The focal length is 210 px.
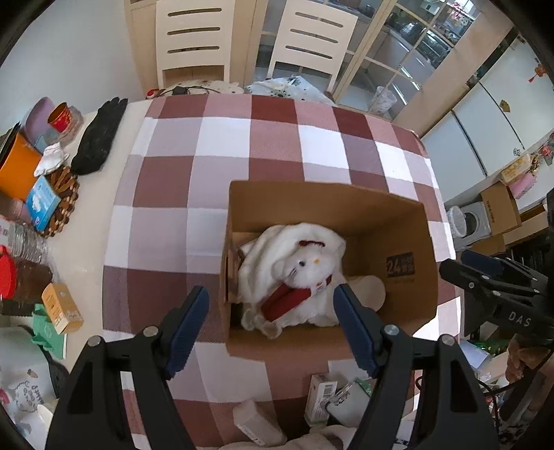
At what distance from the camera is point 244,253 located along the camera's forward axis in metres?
0.296

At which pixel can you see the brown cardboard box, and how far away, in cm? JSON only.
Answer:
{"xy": [325, 197], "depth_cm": 22.4}

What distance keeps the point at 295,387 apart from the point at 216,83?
48.10 inches

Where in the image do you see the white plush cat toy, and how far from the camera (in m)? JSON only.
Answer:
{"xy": [298, 273], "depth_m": 0.245}

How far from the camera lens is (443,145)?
1.151m

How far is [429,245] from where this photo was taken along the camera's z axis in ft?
0.715

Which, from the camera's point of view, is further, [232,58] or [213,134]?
[232,58]

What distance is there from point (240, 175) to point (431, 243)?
12.92 inches

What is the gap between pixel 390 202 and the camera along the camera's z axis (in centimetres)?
22.9

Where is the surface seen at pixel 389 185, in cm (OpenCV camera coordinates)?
(27.7, -9.8, 44.1)

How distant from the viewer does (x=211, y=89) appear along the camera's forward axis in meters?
0.872

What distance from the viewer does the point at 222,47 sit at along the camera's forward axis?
73.9 centimetres

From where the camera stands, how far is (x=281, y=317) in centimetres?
24.6

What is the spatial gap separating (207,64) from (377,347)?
1198 mm

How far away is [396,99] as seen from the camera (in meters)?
1.527

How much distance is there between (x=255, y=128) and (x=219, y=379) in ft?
1.570

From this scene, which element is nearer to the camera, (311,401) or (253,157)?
(311,401)

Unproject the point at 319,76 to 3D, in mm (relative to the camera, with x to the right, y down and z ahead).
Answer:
(416, -1311, 1483)

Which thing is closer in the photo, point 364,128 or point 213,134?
point 213,134
